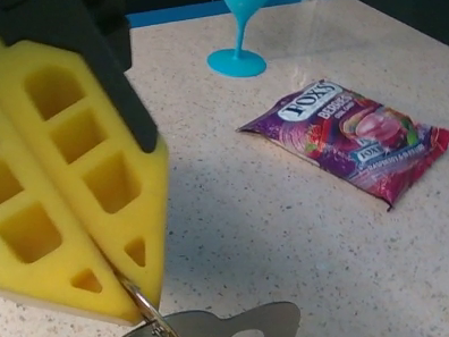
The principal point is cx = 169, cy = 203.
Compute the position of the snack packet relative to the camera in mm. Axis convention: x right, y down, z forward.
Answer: (171, -58, 402)
